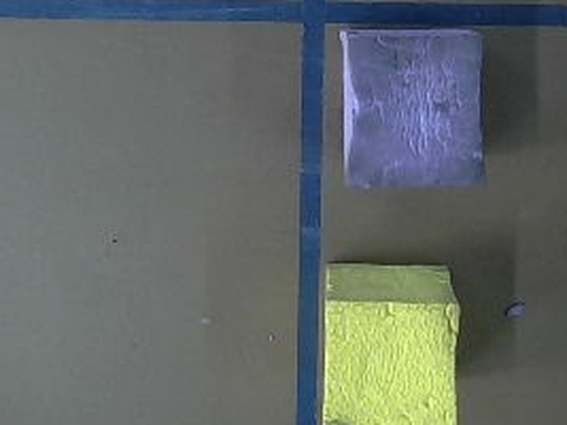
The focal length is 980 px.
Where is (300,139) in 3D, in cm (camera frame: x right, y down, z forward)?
(0.8, -3.4, 45.9)

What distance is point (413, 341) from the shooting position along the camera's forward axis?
414 millimetres

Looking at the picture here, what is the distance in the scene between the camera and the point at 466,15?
442mm

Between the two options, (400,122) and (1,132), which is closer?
(400,122)

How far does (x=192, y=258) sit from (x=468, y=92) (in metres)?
0.16

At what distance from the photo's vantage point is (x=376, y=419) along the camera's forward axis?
42.3 centimetres

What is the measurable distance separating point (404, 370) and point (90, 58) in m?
0.20

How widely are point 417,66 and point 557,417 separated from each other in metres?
0.20

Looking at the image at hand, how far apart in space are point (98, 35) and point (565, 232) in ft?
0.78

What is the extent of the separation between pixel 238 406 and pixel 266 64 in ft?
0.55

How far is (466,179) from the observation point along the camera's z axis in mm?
399

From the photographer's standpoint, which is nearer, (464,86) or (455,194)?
(464,86)

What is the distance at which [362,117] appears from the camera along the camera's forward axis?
39.6 centimetres

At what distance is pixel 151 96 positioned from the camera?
0.46 metres

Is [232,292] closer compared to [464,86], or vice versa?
[464,86]

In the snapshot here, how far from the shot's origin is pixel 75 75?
0.46m

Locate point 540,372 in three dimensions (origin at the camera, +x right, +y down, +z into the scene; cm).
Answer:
(12.7, 7.9, 47.9)

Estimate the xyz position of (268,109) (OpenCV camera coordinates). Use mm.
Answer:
(-7, -48, 457)

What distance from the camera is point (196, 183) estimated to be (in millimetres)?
467

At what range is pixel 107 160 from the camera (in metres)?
0.47

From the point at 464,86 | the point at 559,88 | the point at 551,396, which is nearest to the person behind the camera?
the point at 464,86

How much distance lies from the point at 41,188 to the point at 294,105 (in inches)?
4.92

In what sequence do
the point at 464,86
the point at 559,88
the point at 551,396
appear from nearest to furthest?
the point at 464,86 → the point at 559,88 → the point at 551,396
